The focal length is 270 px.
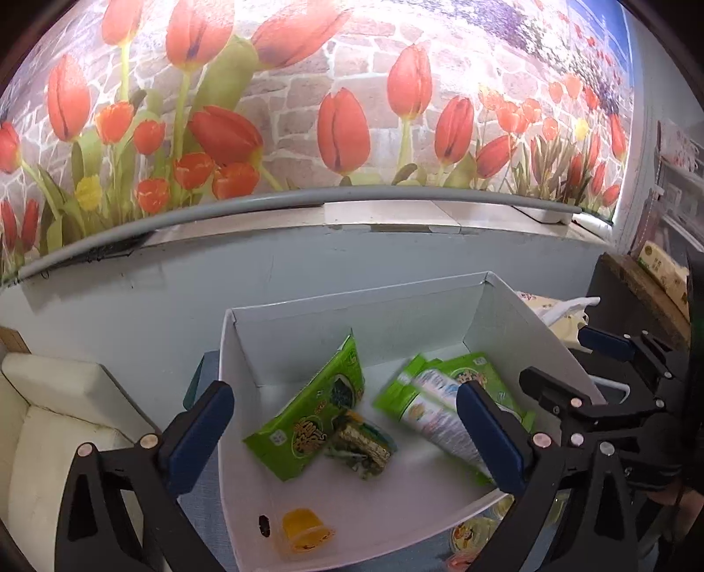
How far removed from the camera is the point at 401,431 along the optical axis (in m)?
0.254

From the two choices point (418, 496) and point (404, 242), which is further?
point (404, 242)

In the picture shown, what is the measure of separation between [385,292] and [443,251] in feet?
0.604

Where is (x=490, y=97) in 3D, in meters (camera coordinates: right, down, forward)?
(0.189, -0.275, 0.241)

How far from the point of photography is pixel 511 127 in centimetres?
27.4

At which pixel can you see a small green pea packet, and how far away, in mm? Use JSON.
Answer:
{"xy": [363, 449], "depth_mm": 212}

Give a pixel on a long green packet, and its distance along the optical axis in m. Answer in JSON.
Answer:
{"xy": [440, 418], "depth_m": 0.235}

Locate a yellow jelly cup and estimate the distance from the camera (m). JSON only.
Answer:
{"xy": [304, 530], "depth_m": 0.151}

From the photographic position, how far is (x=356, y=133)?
25.9 cm

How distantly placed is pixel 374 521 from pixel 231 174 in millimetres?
376

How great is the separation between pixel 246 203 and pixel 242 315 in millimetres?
132

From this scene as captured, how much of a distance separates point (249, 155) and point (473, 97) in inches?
11.24

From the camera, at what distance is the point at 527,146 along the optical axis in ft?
0.976

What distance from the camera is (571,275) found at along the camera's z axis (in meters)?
0.466

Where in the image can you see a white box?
(238, 396)

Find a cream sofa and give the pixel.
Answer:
(49, 423)

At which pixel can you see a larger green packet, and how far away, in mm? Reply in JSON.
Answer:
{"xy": [308, 423], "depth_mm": 217}

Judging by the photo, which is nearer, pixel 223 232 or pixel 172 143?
pixel 172 143

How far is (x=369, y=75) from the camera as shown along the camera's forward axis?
21.3cm

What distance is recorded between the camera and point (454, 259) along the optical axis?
1.309ft

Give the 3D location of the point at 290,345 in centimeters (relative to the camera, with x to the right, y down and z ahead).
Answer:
(-5.7, 4.0, 26.3)

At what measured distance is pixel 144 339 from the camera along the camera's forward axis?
407 millimetres

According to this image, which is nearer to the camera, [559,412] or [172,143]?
[559,412]
